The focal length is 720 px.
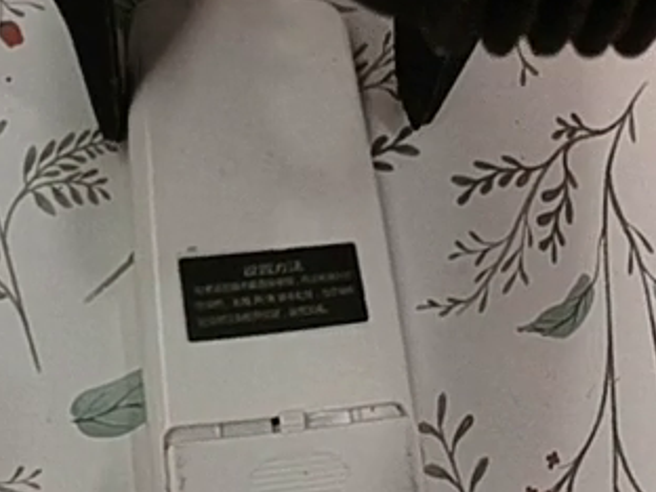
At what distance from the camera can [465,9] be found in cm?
5.5

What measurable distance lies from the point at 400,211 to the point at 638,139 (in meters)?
0.086

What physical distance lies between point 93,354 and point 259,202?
0.159 ft

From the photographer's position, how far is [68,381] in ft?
0.474

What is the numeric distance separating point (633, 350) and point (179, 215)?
125 millimetres

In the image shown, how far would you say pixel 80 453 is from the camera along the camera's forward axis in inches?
5.53

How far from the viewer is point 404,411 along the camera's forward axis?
0.472ft

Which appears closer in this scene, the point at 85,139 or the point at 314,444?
the point at 314,444

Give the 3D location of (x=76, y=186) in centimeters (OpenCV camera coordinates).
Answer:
(-5.7, -1.3, 15.7)

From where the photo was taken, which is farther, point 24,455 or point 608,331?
point 608,331

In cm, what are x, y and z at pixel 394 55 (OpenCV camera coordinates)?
(1.7, -4.8, 17.9)

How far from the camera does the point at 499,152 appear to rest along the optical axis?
189 mm

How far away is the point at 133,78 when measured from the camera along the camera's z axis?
0.501 feet

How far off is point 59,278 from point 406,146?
0.092 metres

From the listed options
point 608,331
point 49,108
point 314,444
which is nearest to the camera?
point 314,444

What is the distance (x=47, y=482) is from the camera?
0.137 meters

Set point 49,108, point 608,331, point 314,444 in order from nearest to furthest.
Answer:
point 314,444 < point 49,108 < point 608,331

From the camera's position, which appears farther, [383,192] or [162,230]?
[383,192]

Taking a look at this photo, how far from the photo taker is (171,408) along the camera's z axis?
5.18 inches

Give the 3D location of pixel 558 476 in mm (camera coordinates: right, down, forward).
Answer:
(57, 57, 166)

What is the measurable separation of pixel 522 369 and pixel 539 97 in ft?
0.258

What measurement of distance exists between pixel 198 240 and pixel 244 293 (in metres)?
0.014

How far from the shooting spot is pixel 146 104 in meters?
0.150
